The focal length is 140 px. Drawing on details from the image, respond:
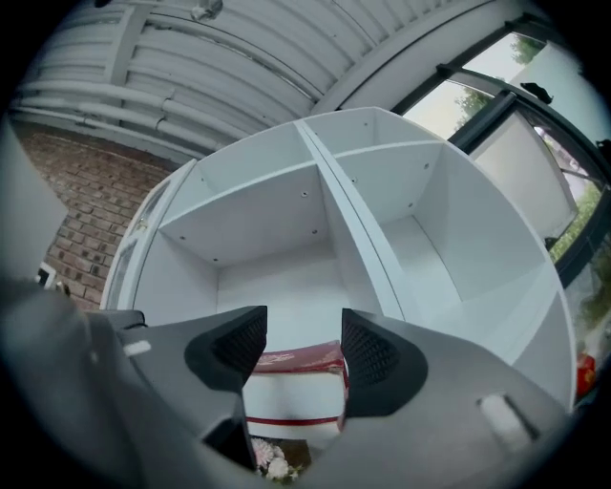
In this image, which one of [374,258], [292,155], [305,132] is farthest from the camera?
[292,155]

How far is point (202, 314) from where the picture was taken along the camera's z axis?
1.043 ft

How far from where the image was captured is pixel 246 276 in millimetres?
412

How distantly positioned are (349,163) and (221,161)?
0.467 meters

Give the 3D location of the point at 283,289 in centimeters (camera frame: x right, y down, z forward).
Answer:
(-6.2, 13.4, 36.9)

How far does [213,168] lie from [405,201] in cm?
64.5

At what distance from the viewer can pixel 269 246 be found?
0.393 m

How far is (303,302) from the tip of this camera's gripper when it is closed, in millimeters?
257

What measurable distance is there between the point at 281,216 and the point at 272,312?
0.801ft

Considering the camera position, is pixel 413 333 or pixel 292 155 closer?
pixel 413 333

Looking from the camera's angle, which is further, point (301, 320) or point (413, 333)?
point (301, 320)

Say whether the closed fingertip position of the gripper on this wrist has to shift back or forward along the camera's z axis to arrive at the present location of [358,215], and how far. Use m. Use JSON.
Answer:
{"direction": "forward", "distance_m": 0.044}

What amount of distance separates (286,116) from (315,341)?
1609mm

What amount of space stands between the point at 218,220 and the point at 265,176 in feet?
0.465

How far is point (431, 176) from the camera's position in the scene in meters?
0.269

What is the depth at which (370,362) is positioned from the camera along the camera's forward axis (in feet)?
0.186

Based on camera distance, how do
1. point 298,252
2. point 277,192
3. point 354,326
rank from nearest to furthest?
1. point 354,326
2. point 277,192
3. point 298,252

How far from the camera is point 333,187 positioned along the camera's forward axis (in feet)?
0.592

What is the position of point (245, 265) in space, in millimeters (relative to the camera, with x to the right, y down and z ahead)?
(-191, 80, 432)

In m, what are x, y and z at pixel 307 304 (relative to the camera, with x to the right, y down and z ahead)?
(0.004, 0.159, 0.338)

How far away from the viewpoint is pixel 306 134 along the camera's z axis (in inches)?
11.94

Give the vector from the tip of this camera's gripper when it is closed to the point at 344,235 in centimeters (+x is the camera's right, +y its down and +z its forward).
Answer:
(5.6, -5.9, 7.8)

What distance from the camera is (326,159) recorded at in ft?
0.720

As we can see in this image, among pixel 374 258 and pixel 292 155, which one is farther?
pixel 292 155

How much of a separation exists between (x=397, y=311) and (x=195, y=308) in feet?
1.421

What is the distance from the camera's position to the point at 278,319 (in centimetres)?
33.2

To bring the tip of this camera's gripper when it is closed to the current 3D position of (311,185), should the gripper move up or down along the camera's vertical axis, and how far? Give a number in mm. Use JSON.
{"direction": "up", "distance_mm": 152}
